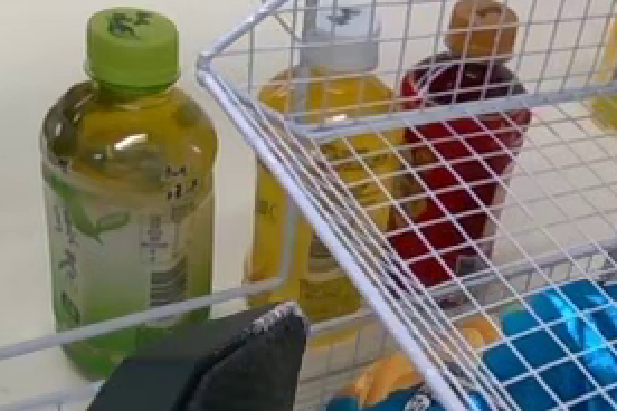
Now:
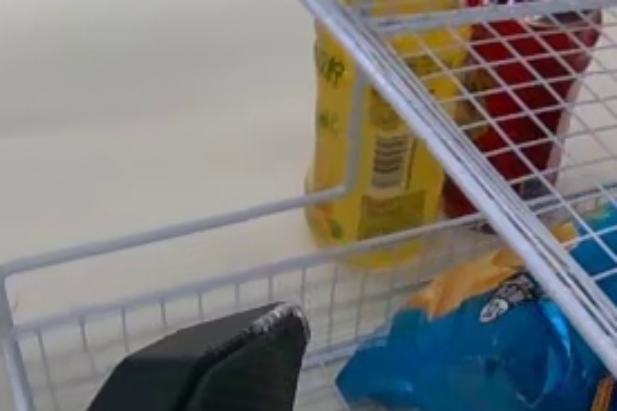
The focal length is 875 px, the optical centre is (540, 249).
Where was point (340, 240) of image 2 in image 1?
hidden
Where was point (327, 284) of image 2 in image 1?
hidden
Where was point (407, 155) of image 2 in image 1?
hidden
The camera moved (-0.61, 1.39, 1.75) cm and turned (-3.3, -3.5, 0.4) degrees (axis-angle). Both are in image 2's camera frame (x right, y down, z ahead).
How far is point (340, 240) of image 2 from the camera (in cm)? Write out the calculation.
Match in image 1: hidden, so can't triangulate
Depth by eye ≈ 37.3 cm
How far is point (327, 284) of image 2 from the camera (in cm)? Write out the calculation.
Match in image 1: hidden, so can't triangulate
Depth by eye ≈ 37.1 cm
